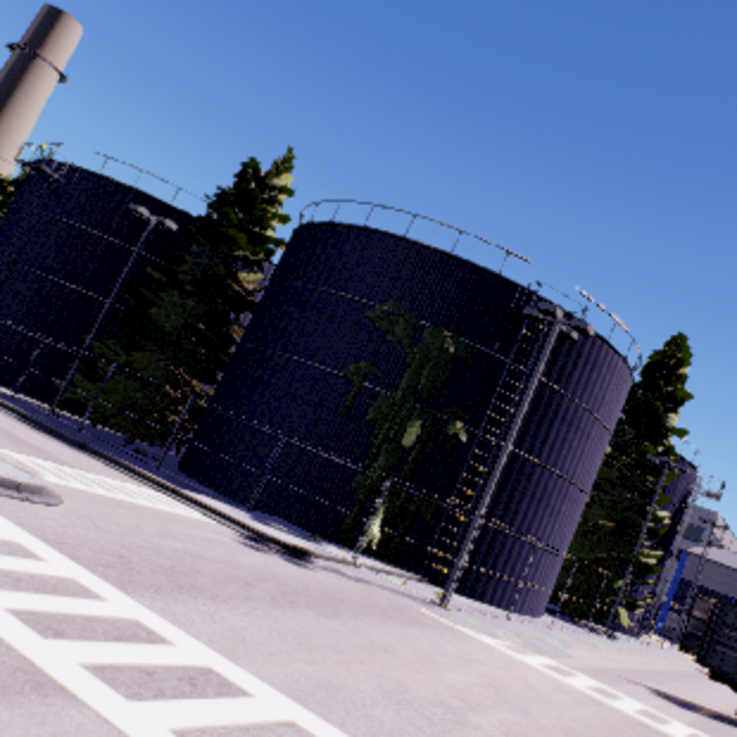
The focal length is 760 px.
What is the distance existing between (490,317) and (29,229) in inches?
1091

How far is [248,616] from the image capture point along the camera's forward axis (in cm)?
1296

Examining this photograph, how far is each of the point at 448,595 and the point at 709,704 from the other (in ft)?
41.3

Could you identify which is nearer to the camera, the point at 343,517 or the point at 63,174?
the point at 343,517

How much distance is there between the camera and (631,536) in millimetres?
40456

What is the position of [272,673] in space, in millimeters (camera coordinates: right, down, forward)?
(-1173, 4000, 10246)

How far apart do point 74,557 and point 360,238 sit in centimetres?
2176

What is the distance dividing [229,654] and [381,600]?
1087 centimetres

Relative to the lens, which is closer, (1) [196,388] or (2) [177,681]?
(2) [177,681]

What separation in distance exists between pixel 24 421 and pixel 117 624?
21.9 meters

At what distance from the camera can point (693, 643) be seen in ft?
84.2

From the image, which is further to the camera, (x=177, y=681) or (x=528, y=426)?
(x=528, y=426)

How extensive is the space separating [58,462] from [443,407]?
13.2m

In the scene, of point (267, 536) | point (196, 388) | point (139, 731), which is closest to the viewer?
point (139, 731)

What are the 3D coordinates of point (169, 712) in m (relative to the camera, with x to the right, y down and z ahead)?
(-1.85, 3.34, 7.76)

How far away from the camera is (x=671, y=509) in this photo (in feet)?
158

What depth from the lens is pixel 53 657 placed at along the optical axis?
8.12 meters

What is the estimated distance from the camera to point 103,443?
33.2 metres

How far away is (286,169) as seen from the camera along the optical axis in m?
40.3

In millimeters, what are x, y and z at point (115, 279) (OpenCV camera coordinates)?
(-12849, -4688, 43250)

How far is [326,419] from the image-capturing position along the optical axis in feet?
98.7

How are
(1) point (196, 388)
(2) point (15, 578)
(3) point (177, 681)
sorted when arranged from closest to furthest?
(3) point (177, 681), (2) point (15, 578), (1) point (196, 388)

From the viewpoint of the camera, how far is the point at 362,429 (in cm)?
2960
